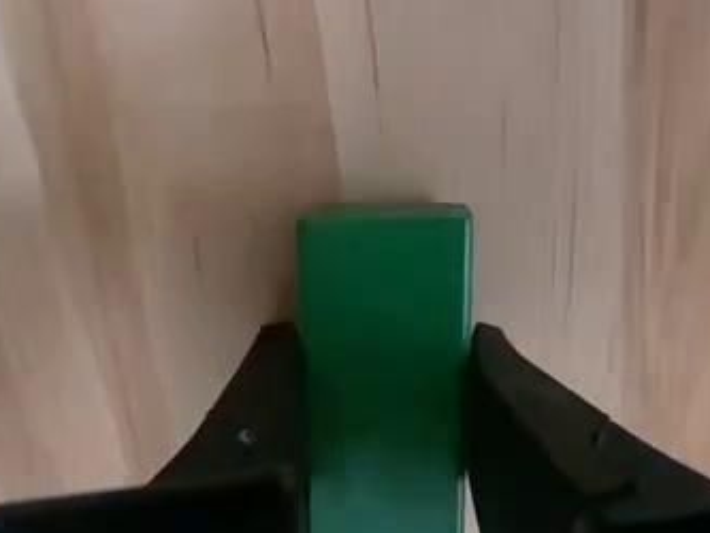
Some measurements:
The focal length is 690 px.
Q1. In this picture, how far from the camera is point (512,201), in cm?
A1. 10.6 centimeters.

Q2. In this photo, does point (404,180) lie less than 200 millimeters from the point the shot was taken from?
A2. Yes.

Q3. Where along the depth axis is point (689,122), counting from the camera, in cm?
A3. 10.3 centimeters.

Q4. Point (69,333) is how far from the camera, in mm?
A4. 111 millimeters.

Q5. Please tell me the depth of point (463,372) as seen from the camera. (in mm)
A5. 96 millimeters.

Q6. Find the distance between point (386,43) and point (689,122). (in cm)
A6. 4.7 centimeters.

